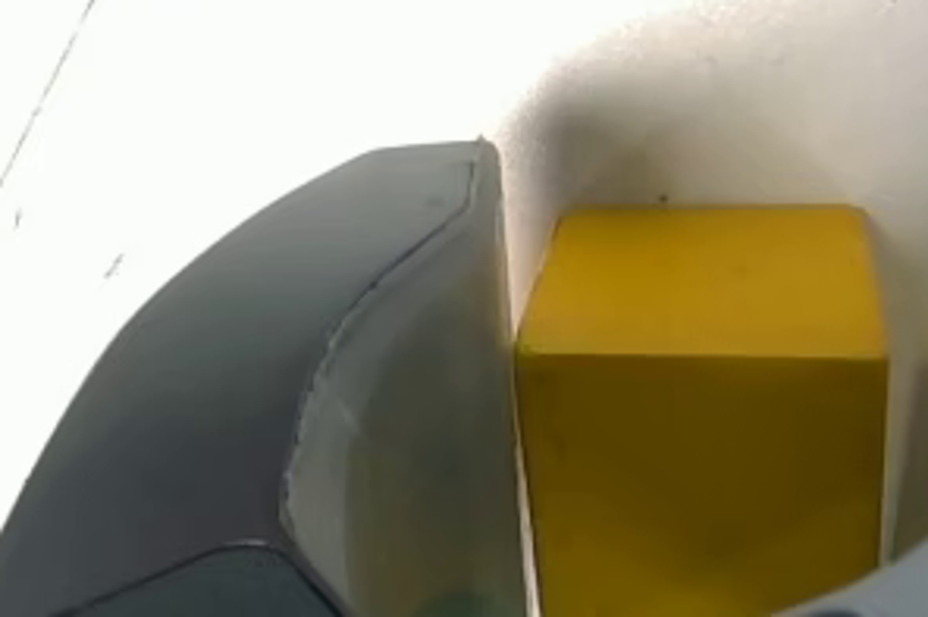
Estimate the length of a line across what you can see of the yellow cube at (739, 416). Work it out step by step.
Physical size ≈ 3.7 cm
Edge pixels: (520, 423), (884, 412)
Size in pixels = √((884 − 520)² + (423 − 412)²) = 364 px
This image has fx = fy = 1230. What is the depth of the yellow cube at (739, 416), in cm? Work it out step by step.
Depth = focal length × physical size ÷ size in pixels = 1230 × 3.7 ÷ 364 = 12.5 cm
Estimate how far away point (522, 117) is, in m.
0.164
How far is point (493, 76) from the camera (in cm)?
16.3
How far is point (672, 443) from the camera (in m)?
0.126
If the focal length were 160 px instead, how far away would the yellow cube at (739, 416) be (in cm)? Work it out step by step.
Depth = focal length × physical size ÷ size in pixels = 160 × 3.7 ÷ 364 = 1.6 cm
